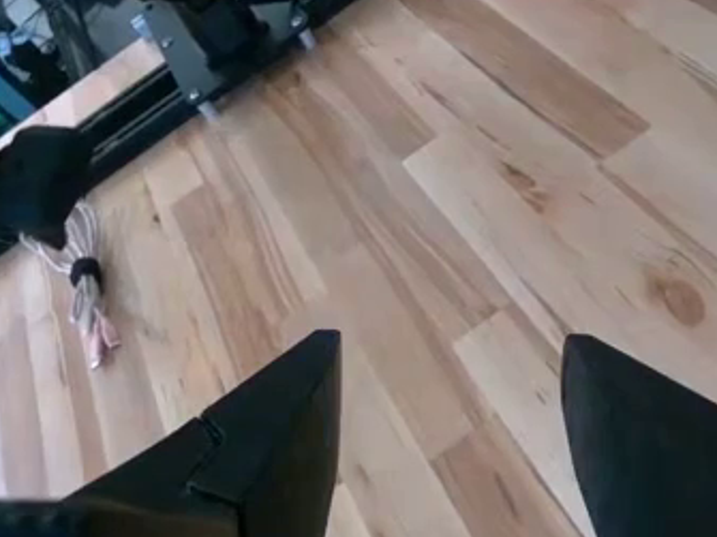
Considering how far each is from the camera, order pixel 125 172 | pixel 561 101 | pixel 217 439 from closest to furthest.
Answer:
pixel 217 439 → pixel 561 101 → pixel 125 172

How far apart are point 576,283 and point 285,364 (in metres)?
0.313

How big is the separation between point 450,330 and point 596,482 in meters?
0.306

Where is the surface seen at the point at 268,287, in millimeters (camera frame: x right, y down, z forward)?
(-60, 13, 476)

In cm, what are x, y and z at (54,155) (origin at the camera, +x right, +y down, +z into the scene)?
(-18.3, -6.9, 42.6)

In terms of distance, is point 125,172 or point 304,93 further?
point 125,172

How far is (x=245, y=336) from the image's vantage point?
460 mm

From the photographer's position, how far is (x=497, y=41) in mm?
512

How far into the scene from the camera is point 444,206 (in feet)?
1.465

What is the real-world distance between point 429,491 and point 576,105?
26.2cm

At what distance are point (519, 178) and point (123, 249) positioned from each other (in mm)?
322

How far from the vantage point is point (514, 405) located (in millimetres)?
355

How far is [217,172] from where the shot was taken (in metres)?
0.568

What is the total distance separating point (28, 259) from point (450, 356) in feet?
1.348

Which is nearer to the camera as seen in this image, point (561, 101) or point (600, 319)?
point (600, 319)

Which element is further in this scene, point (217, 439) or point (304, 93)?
point (304, 93)

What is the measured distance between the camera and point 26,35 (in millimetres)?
1615

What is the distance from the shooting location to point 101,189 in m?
0.626

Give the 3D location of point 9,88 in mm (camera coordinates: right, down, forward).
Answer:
(-777, -402, 1574)

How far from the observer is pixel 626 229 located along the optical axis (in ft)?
1.250

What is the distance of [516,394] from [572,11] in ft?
0.974

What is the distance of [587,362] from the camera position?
0.303 ft

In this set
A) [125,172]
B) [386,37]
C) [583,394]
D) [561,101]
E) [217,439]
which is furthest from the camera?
[125,172]
